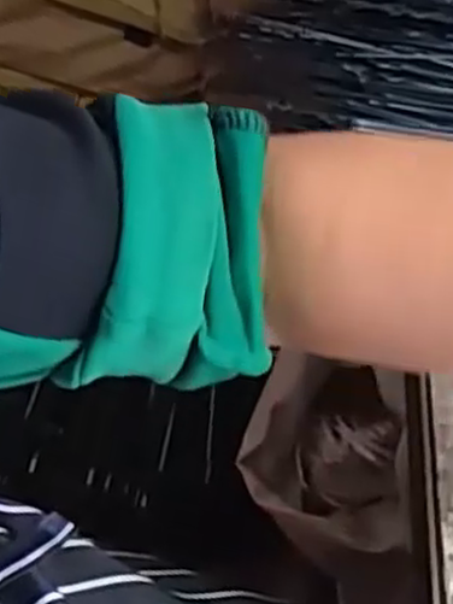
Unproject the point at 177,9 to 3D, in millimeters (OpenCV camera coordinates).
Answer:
(-70, -420, 1227)

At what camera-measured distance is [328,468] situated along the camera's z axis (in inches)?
36.25

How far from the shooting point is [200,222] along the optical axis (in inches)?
11.14

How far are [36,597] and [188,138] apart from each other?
0.281 m

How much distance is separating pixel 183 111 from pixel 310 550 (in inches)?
27.41

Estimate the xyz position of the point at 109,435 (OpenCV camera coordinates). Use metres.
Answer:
(-0.147, 0.165, 1.110)

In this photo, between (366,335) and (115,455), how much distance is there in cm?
85.0

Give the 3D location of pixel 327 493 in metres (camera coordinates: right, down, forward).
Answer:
(0.103, 0.196, 0.930)

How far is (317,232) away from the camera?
0.286 meters

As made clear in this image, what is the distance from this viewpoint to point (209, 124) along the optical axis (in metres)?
0.291

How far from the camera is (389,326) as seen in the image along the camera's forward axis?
28.8 cm

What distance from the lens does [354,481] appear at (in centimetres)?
91.6

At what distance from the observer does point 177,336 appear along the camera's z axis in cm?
28.3

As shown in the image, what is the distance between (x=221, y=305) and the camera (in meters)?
0.288

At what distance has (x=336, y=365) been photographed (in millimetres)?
874

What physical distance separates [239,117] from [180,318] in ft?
0.225
